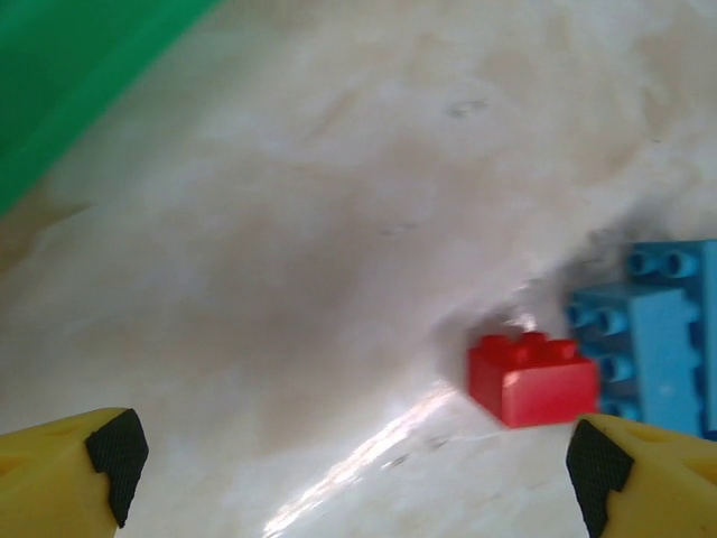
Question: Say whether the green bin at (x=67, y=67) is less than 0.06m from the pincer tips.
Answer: no

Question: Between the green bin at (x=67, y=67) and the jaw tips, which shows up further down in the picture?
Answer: In the picture, the jaw tips appear further down.

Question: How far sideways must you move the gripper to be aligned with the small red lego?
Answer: From here, 0.055m to the right.

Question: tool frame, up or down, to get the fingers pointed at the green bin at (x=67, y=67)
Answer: Go up.

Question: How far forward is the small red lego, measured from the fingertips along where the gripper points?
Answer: 0.040m more.

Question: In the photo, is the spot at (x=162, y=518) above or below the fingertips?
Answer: In the photo, the spot at (x=162, y=518) is below the fingertips.

